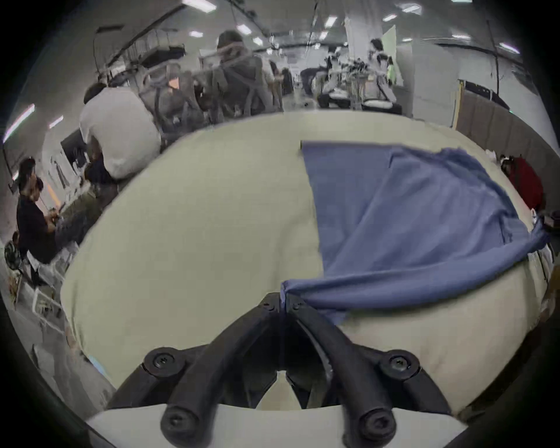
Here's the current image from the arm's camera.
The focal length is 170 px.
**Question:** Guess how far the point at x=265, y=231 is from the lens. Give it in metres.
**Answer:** 0.231 metres

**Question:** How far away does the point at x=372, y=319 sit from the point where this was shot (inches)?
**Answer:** 5.2 inches

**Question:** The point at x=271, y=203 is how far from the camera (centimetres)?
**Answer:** 27.0 centimetres

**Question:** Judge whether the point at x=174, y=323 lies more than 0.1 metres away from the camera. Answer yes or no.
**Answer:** Yes

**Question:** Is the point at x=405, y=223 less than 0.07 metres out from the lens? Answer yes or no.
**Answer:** No

